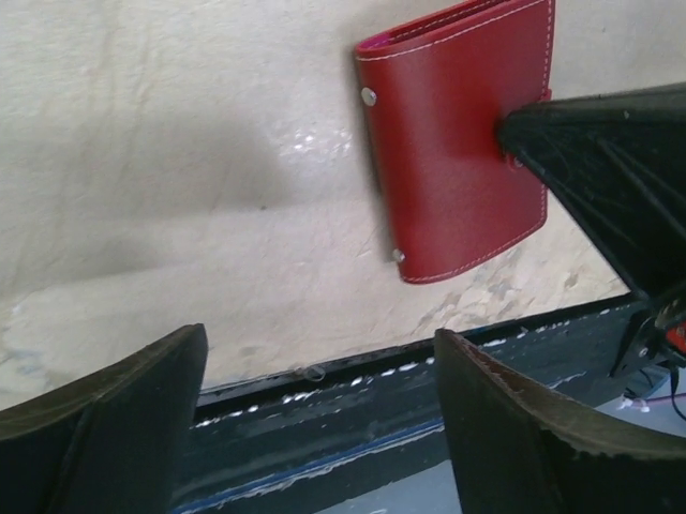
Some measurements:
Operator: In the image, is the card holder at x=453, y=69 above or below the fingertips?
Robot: above
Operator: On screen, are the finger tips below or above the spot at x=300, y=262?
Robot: below
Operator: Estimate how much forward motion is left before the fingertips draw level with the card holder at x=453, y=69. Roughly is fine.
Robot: 3 inches
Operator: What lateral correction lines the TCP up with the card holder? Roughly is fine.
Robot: right 2 inches
